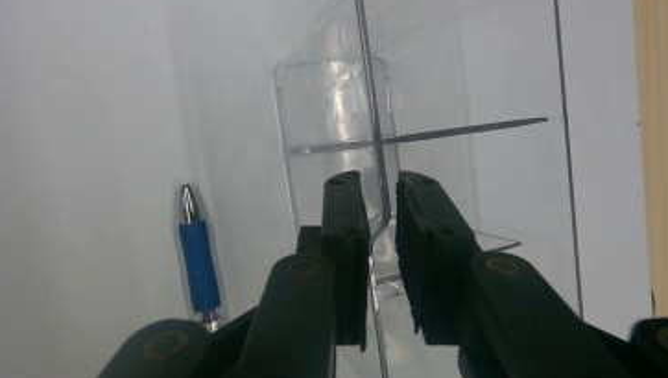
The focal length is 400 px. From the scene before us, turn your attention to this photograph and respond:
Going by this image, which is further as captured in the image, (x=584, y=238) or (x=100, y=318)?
(x=584, y=238)

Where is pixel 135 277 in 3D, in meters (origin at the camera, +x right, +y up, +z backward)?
(-0.086, -0.038, -0.176)

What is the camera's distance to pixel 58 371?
168mm

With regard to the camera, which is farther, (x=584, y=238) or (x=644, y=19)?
(x=644, y=19)

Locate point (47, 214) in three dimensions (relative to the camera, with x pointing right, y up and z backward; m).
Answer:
(-0.115, -0.010, -0.163)

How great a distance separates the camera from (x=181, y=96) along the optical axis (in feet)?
0.582

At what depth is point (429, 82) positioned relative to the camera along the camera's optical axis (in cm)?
21.7

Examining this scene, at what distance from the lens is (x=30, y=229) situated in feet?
0.530

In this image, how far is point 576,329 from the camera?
0.183 feet

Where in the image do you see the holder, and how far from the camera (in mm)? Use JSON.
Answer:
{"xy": [469, 100], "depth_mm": 227}

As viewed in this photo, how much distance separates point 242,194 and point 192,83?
0.054 m

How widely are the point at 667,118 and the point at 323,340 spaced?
1.237 feet

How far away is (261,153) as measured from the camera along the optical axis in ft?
0.627

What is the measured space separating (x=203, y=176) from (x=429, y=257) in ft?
0.434

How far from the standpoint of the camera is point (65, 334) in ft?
0.552

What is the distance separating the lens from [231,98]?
0.607ft

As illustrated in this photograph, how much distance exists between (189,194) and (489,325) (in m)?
0.147

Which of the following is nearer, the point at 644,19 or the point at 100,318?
the point at 100,318
